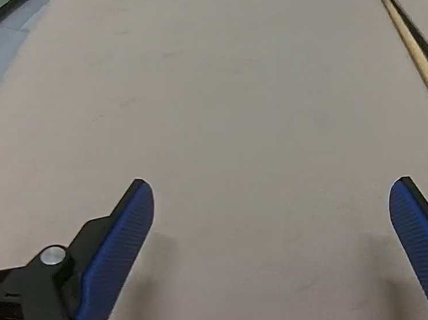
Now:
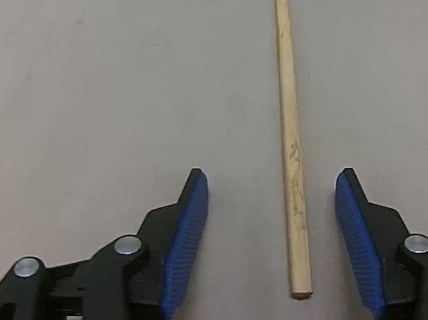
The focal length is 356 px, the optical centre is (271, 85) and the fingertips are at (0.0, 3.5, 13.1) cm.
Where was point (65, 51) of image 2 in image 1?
[156, 81]
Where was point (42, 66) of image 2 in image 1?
[136, 93]
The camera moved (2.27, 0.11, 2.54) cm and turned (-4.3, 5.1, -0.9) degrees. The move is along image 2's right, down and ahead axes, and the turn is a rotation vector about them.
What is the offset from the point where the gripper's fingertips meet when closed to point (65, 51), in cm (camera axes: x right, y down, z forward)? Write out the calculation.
Match in image 1: (156, 81)
Lens distortion: too large to triangulate
Depth by eye ~ 15.9 cm
Right of the camera ~ -10.5 cm
Down from the camera ~ -1.8 cm
From the fingertips = (right, down, depth) - fingertips = (-10.5, -1.8, 15.9) - (0.0, 3.5, 13.1) = (-10.5, -5.3, 2.8) cm
Between the fingers? no
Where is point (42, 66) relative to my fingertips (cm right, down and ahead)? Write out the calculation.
Match in image 1: (136, 93)
Lens distortion: too large to triangulate
Depth by eye ~ 15.2 cm
Right of the camera ~ -11.5 cm
Down from the camera ~ -1.0 cm
From the fingertips = (right, down, depth) - fingertips = (-11.5, -1.0, 15.2) - (0.0, 3.5, 13.1) = (-11.5, -4.5, 2.1) cm
Between the fingers? no
